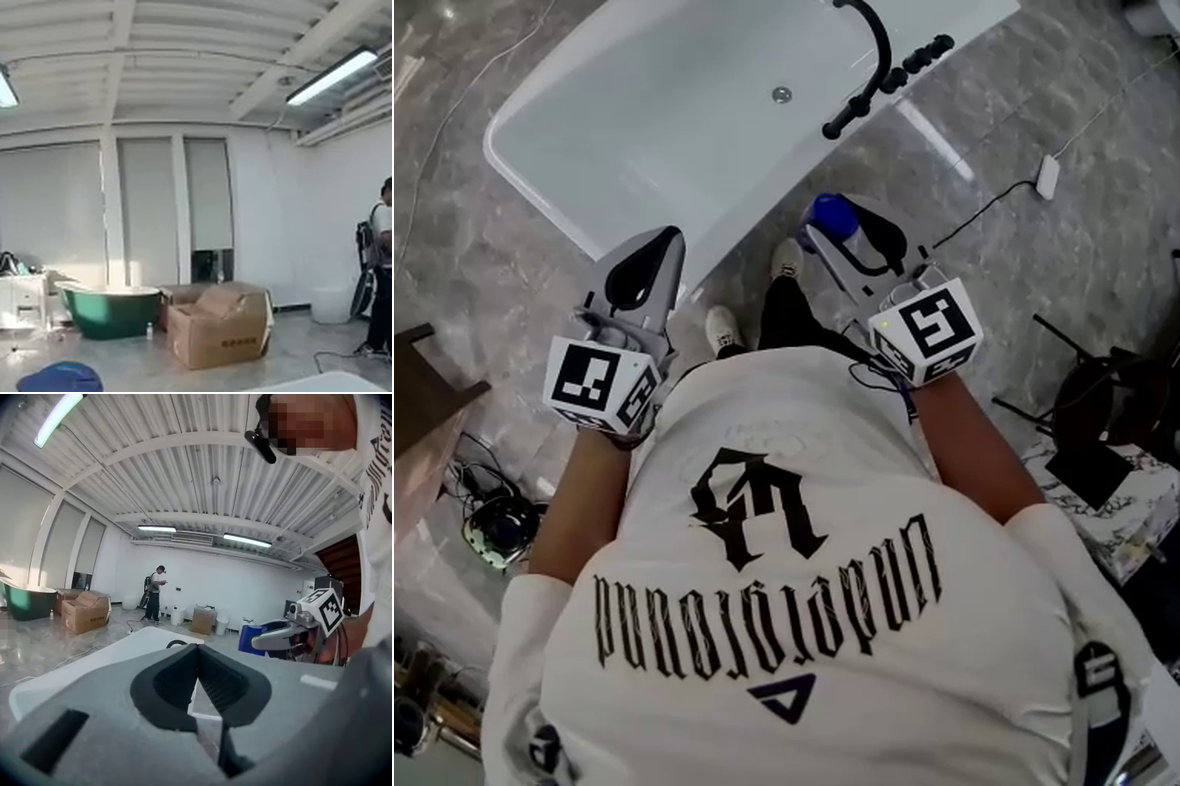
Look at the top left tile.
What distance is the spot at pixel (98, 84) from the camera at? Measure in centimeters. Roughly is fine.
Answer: Around 305 cm.
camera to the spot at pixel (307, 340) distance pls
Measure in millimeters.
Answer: Estimated at 3113 mm.
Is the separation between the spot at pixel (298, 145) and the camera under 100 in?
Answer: No.
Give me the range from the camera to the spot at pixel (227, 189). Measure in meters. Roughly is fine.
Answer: Roughly 4.42 m from the viewpoint.
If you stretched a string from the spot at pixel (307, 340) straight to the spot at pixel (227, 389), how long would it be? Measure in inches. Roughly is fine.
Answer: The distance is about 61 in.
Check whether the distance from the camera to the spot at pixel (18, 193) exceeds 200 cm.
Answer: Yes.
